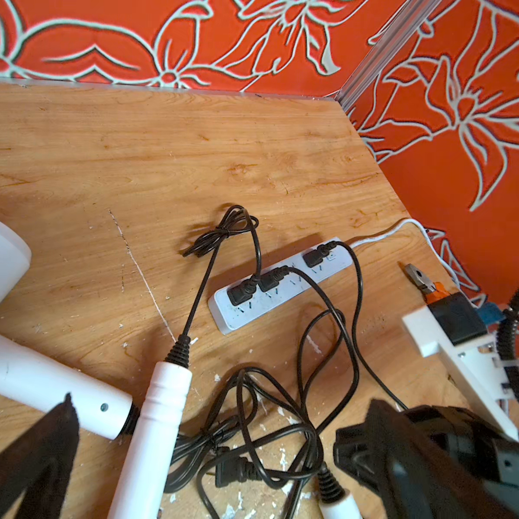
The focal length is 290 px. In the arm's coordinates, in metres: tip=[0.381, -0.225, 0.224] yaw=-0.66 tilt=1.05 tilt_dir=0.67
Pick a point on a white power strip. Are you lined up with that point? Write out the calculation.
White power strip: pixel (230, 316)
Where the gripper would land if it went straight down: (139, 427)
Error right in the image ≈ 0.087 m
Error up in the image ≈ 0.099 m
Image right, in the arm's axes = (cos(yaw), sin(yaw)) = (cos(-0.66), sin(-0.66)) = (0.790, -0.613)
Image up, in the arm's axes = (-sin(yaw), cos(yaw)) = (0.613, 0.790)
Move = error right × image right + error up × image up = 0.087 × (0.790, -0.613) + 0.099 × (0.613, 0.790) = (0.129, 0.025) m
Target = tip + move = (0.381, -0.225) + (0.129, 0.025) = (0.510, -0.200) m
Distance to move = √(0.129² + 0.025²) = 0.131 m
Lined up (within 0.02 m)? 0.131 ≥ 0.02, so no
